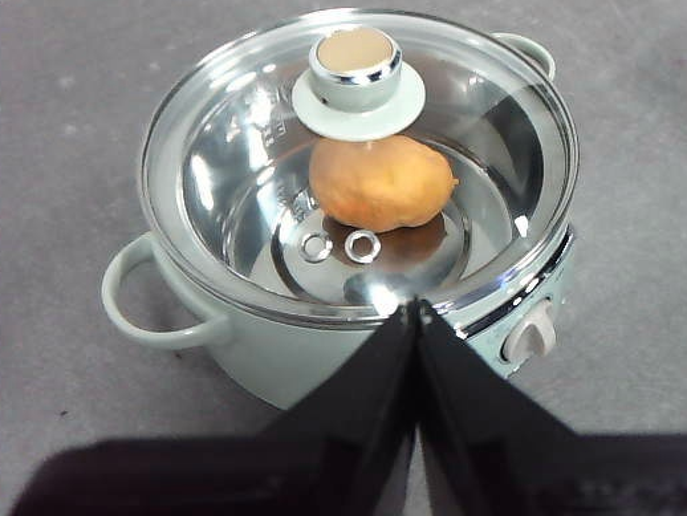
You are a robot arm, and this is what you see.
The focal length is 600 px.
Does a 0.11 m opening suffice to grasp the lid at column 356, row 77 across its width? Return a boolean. False
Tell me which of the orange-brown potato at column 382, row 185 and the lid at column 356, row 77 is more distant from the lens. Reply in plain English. Checking the orange-brown potato at column 382, row 185 against the lid at column 356, row 77, the farther from the camera turns out to be the orange-brown potato.
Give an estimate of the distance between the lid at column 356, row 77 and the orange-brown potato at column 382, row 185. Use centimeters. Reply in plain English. The vector from the lid at column 356, row 77 to the orange-brown potato at column 382, row 185 has a length of 9.3 cm.
